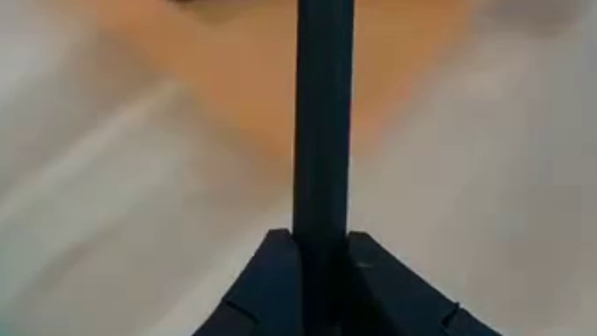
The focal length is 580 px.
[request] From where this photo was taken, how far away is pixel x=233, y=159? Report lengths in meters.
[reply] 0.297
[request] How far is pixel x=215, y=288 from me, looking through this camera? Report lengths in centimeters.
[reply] 26.7
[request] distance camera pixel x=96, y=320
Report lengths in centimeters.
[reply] 25.2
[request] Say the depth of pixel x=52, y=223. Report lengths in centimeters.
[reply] 26.8
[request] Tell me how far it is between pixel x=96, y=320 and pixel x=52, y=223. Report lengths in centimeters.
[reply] 5.2
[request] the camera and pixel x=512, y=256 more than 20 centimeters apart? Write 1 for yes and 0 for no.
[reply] 1
